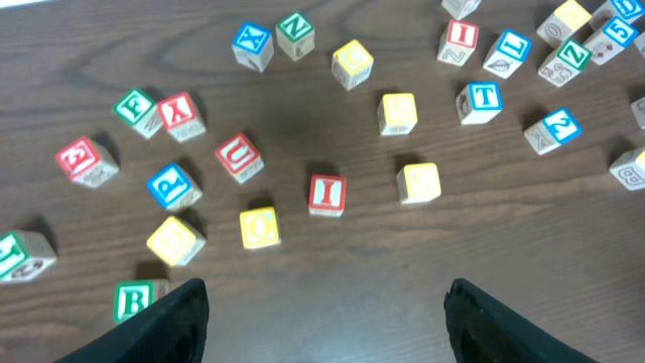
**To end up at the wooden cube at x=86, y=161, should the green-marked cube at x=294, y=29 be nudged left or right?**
Left

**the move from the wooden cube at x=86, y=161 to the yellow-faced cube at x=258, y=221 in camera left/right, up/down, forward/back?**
154 mm right, 51 mm down, 8 mm back

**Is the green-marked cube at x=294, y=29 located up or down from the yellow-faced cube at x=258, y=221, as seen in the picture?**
Up

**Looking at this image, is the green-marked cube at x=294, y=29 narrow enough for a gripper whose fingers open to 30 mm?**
No

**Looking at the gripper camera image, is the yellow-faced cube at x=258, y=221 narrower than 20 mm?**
No

